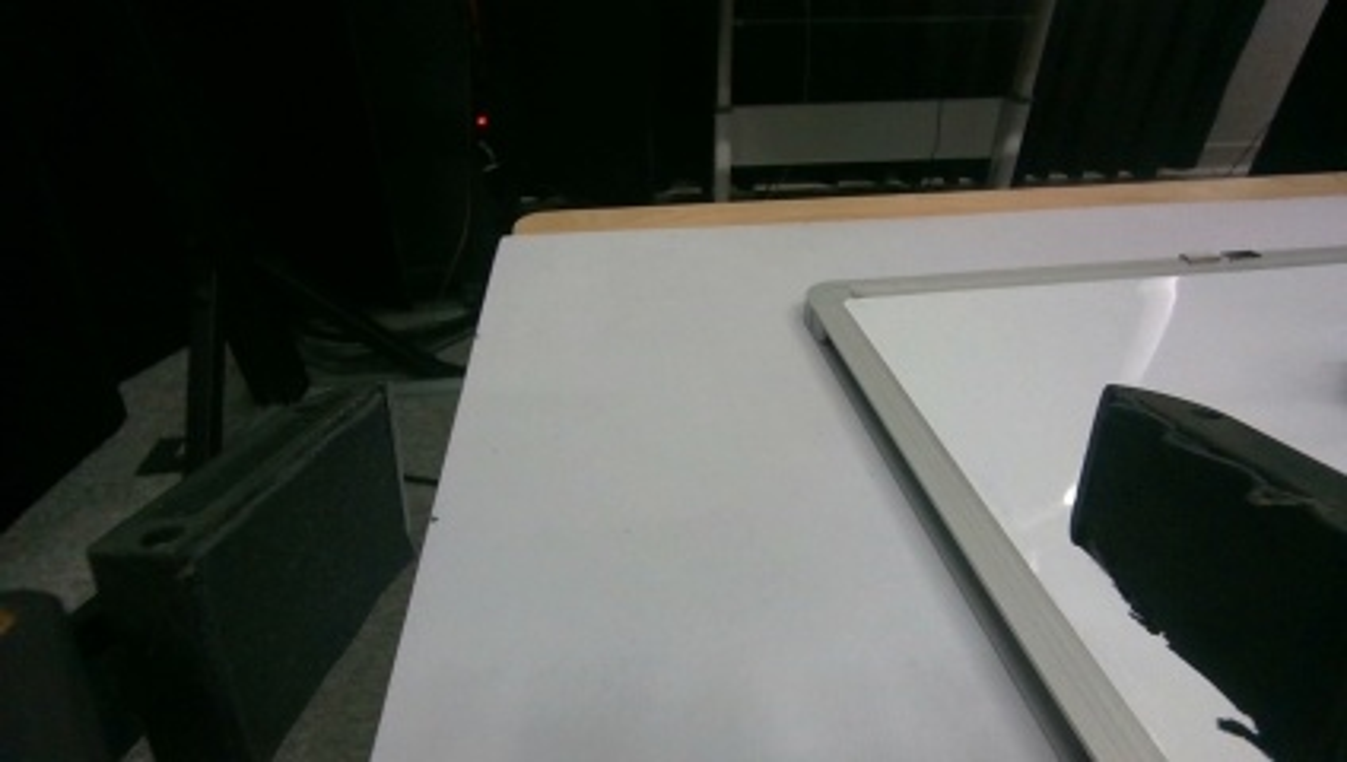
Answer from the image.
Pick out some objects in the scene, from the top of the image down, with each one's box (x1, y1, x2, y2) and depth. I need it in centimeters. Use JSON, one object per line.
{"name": "metal rack", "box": [712, 0, 1055, 200], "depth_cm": 174.0}
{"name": "whiteboard with grey frame", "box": [807, 248, 1347, 762], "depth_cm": 28.4}

